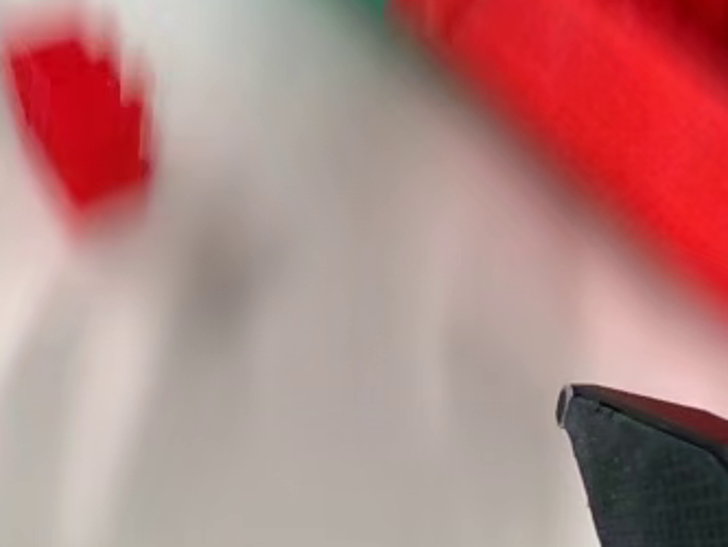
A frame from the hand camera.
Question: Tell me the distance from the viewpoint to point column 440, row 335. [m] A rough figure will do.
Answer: ~0.18 metres

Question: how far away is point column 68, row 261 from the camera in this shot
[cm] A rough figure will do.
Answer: ~18 centimetres

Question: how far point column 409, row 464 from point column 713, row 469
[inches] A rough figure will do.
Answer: ~4 inches

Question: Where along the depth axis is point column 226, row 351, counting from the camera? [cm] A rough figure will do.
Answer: ~17 centimetres

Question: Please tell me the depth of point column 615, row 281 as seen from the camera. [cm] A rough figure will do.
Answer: ~19 centimetres

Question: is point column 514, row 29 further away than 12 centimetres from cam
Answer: Yes

